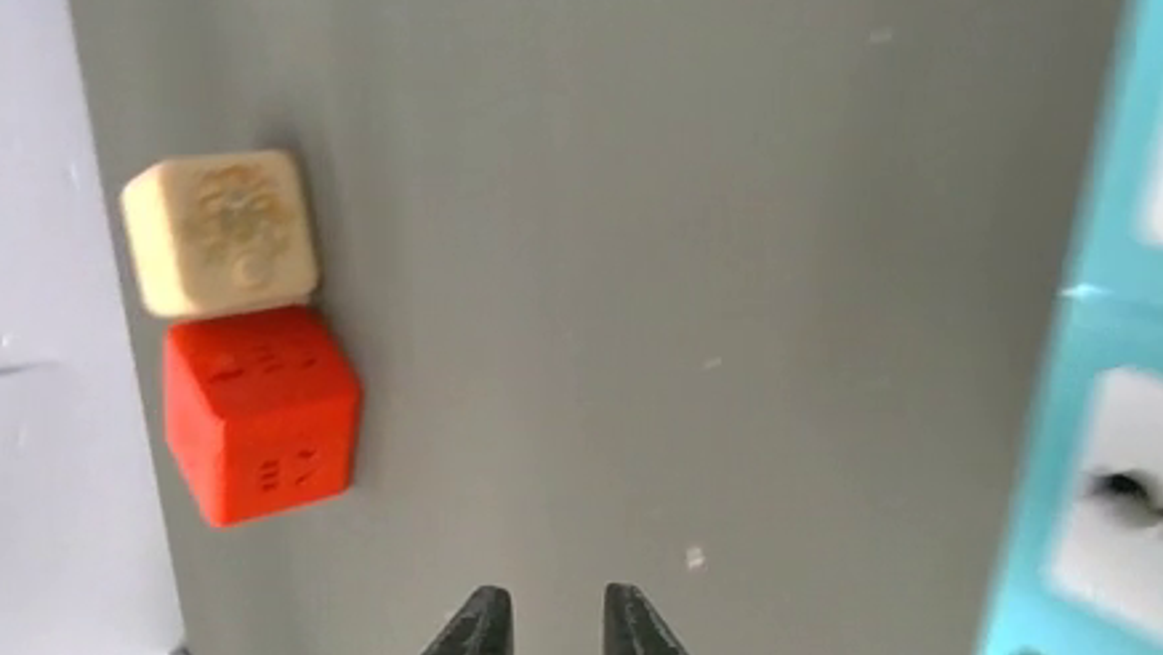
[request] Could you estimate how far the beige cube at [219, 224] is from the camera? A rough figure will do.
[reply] Roughly 39 cm
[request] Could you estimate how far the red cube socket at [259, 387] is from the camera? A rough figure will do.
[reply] Roughly 39 cm
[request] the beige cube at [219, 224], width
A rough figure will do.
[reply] Roughly 7 cm
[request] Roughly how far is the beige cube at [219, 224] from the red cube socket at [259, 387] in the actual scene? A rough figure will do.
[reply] Roughly 6 cm
